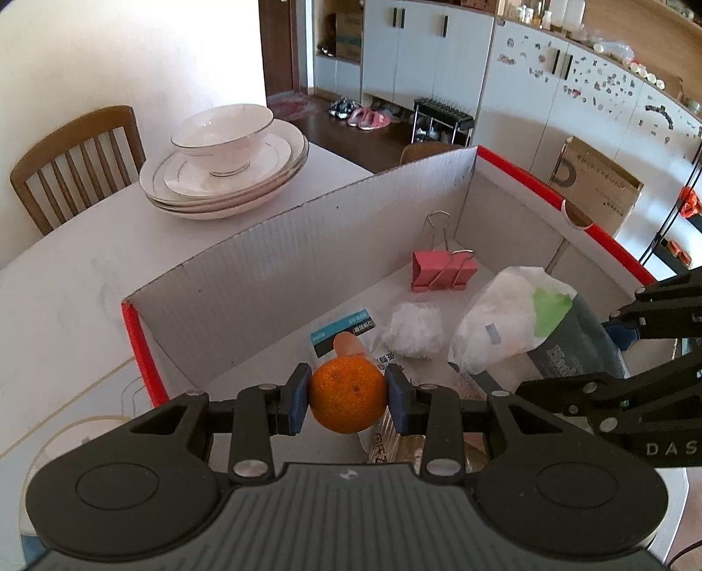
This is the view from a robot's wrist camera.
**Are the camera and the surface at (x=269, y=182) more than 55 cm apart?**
Nope

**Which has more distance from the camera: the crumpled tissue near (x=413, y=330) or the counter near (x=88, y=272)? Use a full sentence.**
Comparing the crumpled tissue near (x=413, y=330) and the counter near (x=88, y=272), the more distant object is the counter.

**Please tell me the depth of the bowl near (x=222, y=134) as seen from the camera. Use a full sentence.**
Looking through the camera, the bowl near (x=222, y=134) is about 31.5 cm away.

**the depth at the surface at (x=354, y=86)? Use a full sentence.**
From where the picture was taken, the surface at (x=354, y=86) is about 224.8 cm away.

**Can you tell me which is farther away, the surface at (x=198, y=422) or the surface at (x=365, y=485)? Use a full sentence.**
Checking the surface at (x=198, y=422) against the surface at (x=365, y=485), the farther from the camera turns out to be the surface at (x=198, y=422).

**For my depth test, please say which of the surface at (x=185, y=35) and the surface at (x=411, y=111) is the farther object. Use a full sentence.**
Seen from the camera, of the surface at (x=185, y=35) and the surface at (x=411, y=111) the further one is the surface at (x=411, y=111).

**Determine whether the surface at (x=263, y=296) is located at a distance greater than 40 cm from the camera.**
Nope

